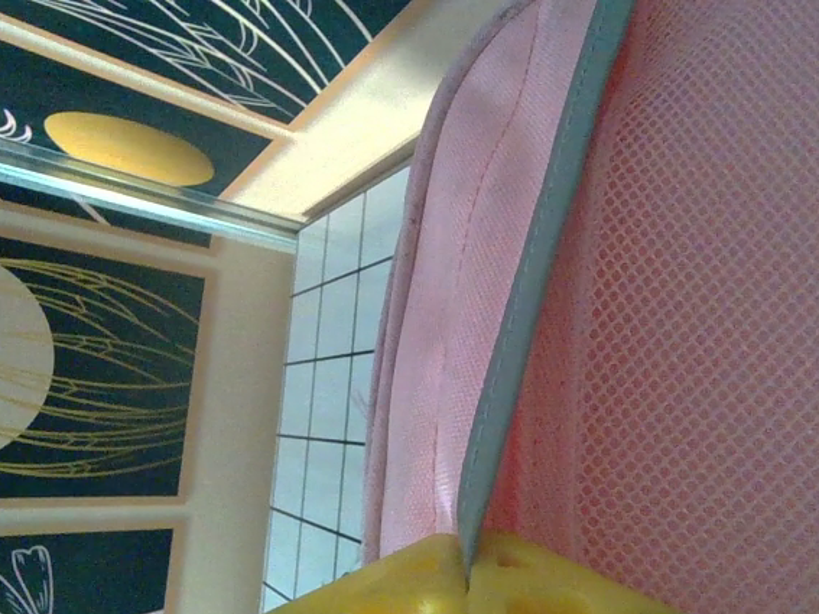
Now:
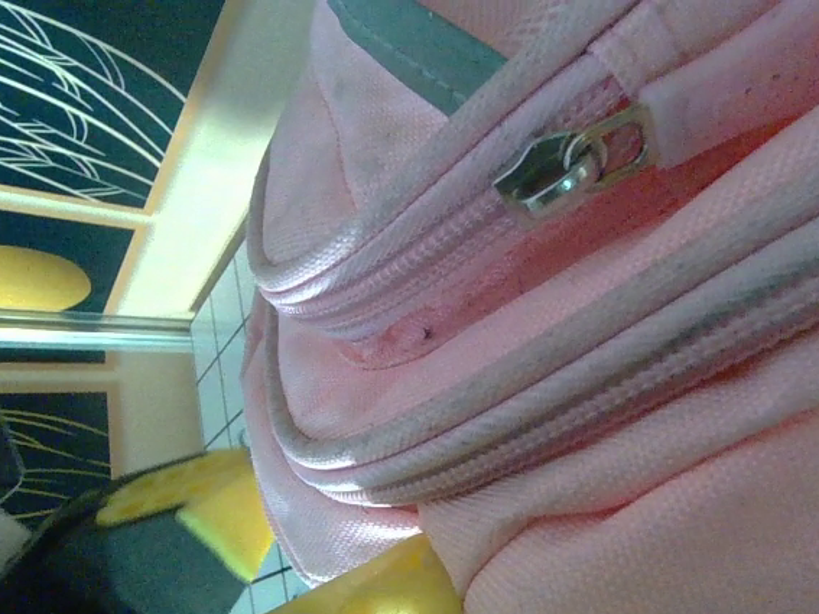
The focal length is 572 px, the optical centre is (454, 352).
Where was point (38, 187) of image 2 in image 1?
[187, 83]
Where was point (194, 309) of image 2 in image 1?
[308, 215]
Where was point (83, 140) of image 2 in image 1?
[248, 53]
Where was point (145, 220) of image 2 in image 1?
[286, 134]
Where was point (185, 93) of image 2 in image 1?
[374, 33]
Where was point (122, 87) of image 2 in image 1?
[307, 13]
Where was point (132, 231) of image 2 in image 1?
[269, 141]
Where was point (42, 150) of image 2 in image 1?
[203, 53]
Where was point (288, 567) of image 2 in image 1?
[344, 535]
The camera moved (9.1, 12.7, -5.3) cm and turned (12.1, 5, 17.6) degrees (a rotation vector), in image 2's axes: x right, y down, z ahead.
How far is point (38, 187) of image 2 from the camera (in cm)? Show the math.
Same point in image 1: (187, 83)
Lens distortion: small
Without the rotation = (187, 83) rotated by (-12.1, -5, -17.6) degrees = (91, 305)
Shift in y = 305 − 187 = 118 px
Pixels from centre = 305 − 352 = -47 px
Depth = (focal length × move down − pixels from centre × move ahead) ÷ shift = (572 × 12.7 − (-47) × (-5.3)) ÷ 118 = (7264.4 − 249.1) ÷ 118 = 7015.3 ÷ 118 = 59.5 cm
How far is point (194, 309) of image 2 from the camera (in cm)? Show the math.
Same point in image 1: (308, 215)
Lens distortion: small
Without the rotation = (308, 215) rotated by (-12.1, -5, -17.6) degrees = (241, 393)
Shift in y = 393 − 309 = 84 px
Pixels from centre = 393 − 352 = 41 px
Depth = (focal length × move down − pixels from centre × move ahead) ÷ shift = (572 × 12.7 − 41 × (-5.3)) ÷ 84 = (7264.4 − (-217.3)) ÷ 84 = 7481.7 ÷ 84 = 89.1 cm
